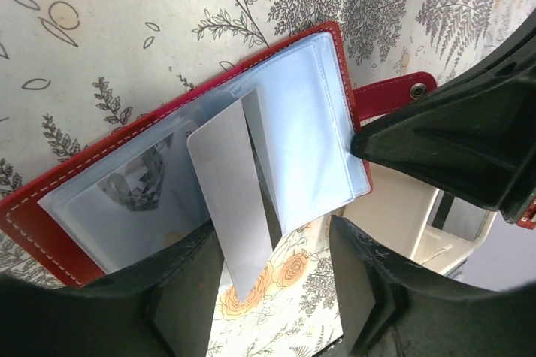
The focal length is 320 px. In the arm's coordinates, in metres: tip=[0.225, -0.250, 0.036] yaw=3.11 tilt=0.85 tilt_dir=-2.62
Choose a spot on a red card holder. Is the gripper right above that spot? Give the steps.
Red card holder: pixel (22, 218)
Where the gripper would land: (262, 214)
Gap right in the image ≈ -0.085 m
Gap up in the image ≈ 0.029 m
Image right, in the arm's axes = (cos(yaw), sin(yaw)) = (cos(3.11), sin(3.11)) = (-1.000, 0.032)
Image up, in the arm's axes = (-sin(yaw), cos(yaw)) = (-0.032, -1.000)
Move = gap right × image right + gap up × image up = -0.085 × (-1.000, 0.032) + 0.029 × (-0.032, -1.000) = (0.084, -0.032) m
Target = tip + move = (0.225, -0.250) + (0.084, -0.032) = (0.309, -0.282) m
Distance to move = √(0.084² + (-0.032)²) = 0.090 m
Lined up (within 0.02 m)? 0.090 ≥ 0.02, so no
